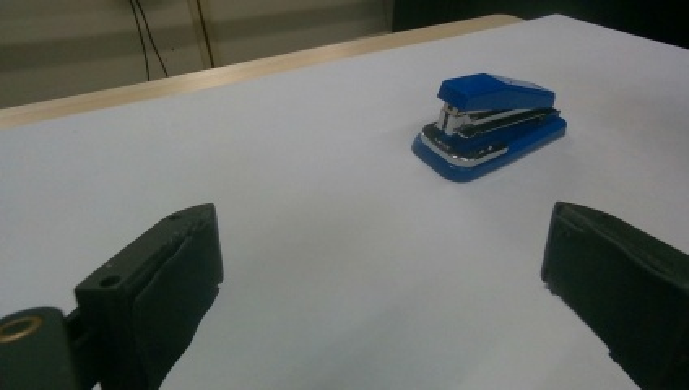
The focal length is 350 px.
In this image, the depth of the point at (x=382, y=70) is roughly 38.6 centimetres.
The distance of the point at (x=397, y=151) from the point at (x=496, y=168) is about 7.4 centimetres.
The point at (x=382, y=70) and the point at (x=47, y=242) sit about 32.6 centimetres from each other.
The point at (x=496, y=168) lies at roughly 25.9 centimetres from the camera.
The camera's distance to the point at (x=397, y=151) is greater than its distance to the point at (x=47, y=242) by 7.4 centimetres.
